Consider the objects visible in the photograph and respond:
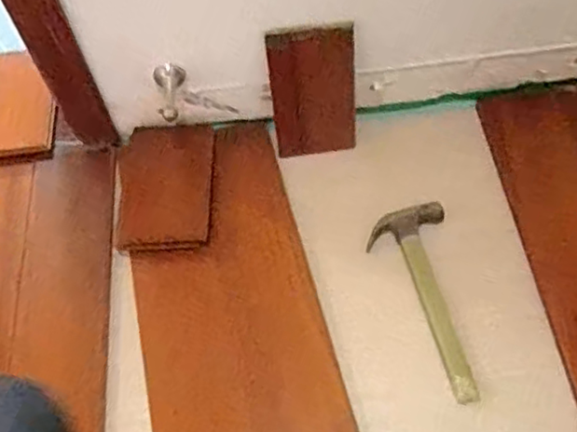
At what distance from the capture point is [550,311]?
887mm

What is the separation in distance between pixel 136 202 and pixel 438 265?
46.5 centimetres

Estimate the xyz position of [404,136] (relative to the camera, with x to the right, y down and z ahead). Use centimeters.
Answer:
(19.2, -13.3, 106.7)

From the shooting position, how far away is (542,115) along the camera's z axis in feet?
3.56

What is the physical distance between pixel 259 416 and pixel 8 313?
0.40 meters

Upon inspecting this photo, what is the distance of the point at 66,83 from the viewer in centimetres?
98.5

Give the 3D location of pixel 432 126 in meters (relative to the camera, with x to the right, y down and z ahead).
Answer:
(0.243, -0.152, 1.084)

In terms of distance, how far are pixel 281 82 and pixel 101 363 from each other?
1.575 feet

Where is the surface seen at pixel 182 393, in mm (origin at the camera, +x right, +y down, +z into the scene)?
(-141, 236, 843)

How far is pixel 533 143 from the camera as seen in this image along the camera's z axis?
1061 millimetres

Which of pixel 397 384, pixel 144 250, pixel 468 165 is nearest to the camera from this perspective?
pixel 397 384

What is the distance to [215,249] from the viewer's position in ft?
3.13

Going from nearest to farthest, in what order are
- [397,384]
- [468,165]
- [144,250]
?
[397,384]
[144,250]
[468,165]

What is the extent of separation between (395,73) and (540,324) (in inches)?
17.61

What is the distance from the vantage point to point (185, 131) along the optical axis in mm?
1048

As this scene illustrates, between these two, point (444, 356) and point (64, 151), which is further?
point (64, 151)

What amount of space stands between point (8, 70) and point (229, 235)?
0.54 metres

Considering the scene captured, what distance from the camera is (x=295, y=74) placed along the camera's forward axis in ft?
3.13

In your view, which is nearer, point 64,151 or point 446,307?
point 446,307

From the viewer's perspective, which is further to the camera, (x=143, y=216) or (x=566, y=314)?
(x=143, y=216)

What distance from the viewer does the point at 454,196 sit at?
1.01 m

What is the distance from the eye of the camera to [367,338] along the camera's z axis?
0.89 metres

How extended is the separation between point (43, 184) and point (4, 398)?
689 millimetres
